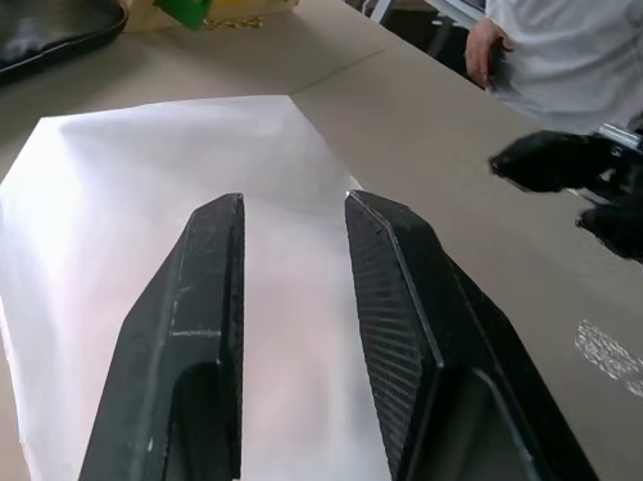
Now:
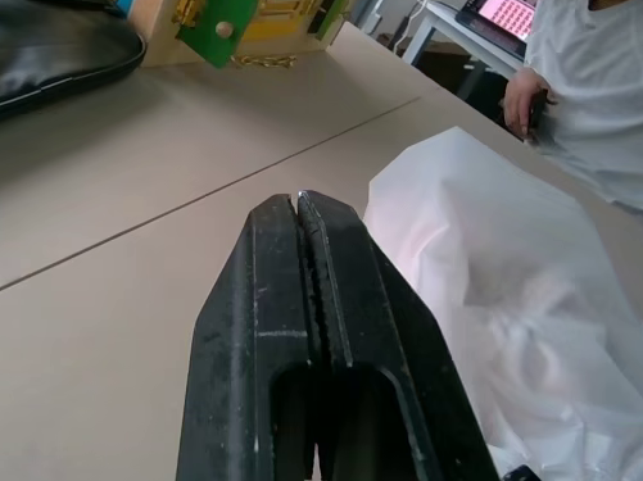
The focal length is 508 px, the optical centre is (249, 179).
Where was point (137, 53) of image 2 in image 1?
[120, 19]
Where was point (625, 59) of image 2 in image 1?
[573, 5]
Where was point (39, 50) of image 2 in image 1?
[35, 20]
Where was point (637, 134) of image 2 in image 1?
[585, 75]
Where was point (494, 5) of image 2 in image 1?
out of view
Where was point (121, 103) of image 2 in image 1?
[110, 64]
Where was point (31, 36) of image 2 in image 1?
[27, 8]
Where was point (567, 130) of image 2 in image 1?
[523, 75]
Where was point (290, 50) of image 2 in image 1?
[259, 12]
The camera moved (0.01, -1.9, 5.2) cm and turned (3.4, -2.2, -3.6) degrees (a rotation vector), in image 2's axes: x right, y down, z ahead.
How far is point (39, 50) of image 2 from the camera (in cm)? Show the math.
Same point in image 1: (35, 20)
Lens distortion: small
Without the rotation = (35, 20) rotated by (-3.4, 2.2, 3.6) degrees = (70, 43)
Disparity in x = 70 - 39 = 31 px
Pixels from centre = 70 - 249 = -179 px
Depth = (focal length × move right - pixels from centre × move ahead) / disparity = (508 × 0.01 - (-179) × 5.2) / 31 = (5.08 - (-930.8)) / 31 = 935.88 / 31 = 30.2 cm
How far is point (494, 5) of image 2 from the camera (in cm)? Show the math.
Same point in image 1: out of view, so can't triangulate
Depth ≈ 151.4 cm
